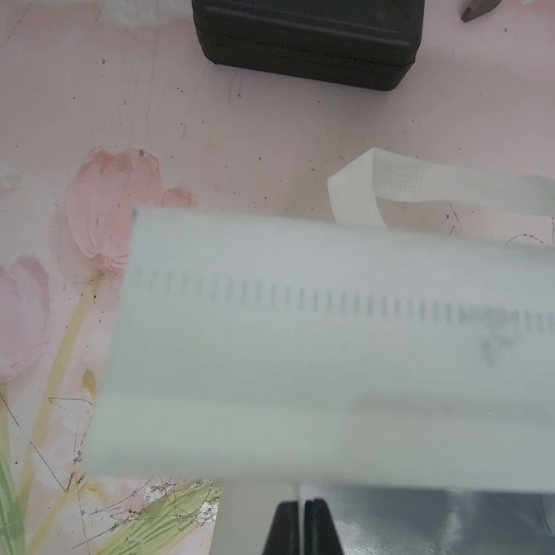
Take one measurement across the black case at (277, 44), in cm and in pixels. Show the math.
True size ≈ 18.2 cm
Endpoints: (201, 44), (418, 44)
Size in the image = 418 − 201 = 217 px
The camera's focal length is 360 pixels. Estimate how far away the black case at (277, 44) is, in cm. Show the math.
Depth = focal length × true size ÷ size in the image = 360 × 18.2 ÷ 217 = 30.2 cm
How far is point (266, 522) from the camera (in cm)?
33.1
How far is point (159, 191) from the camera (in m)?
0.335
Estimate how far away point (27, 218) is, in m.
0.325
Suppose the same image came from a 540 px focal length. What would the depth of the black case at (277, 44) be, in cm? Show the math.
Depth = focal length × true size ÷ size in the image = 540 × 18.2 ÷ 217 = 45.3 cm
